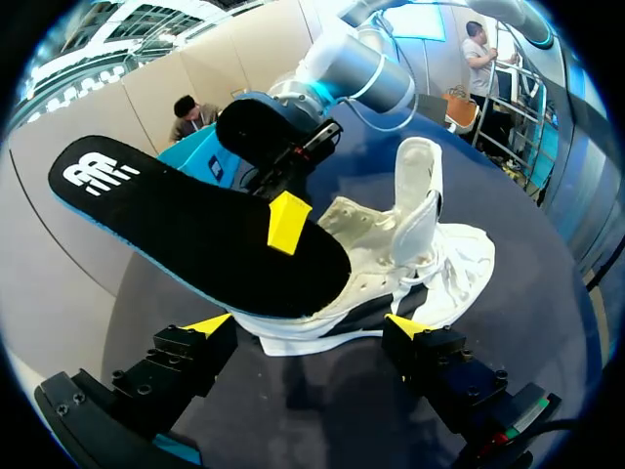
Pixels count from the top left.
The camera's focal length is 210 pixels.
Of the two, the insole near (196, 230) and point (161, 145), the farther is point (161, 145).
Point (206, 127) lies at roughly 54 cm from the camera.
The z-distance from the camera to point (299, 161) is 18 cm.
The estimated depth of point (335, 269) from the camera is 17 cm.
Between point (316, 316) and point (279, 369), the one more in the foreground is point (316, 316).
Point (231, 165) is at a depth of 51 cm.
